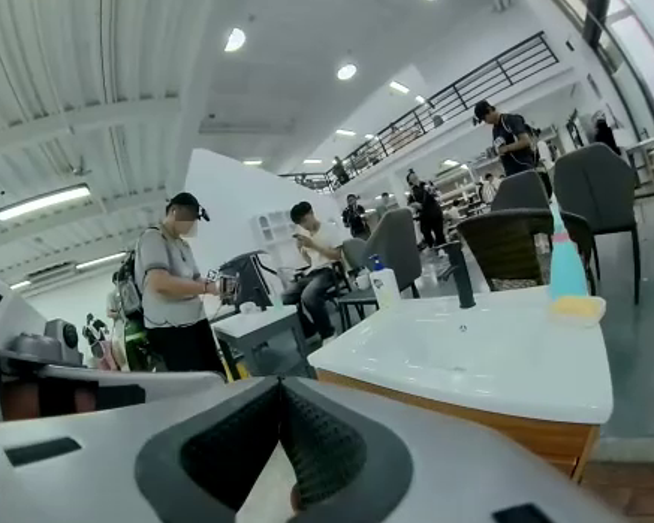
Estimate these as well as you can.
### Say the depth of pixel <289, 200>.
473.3 centimetres

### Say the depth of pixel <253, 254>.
279.1 centimetres

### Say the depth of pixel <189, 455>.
4.4 centimetres

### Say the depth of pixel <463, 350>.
41.5 centimetres

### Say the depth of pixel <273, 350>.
166.5 centimetres

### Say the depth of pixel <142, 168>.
222.3 centimetres

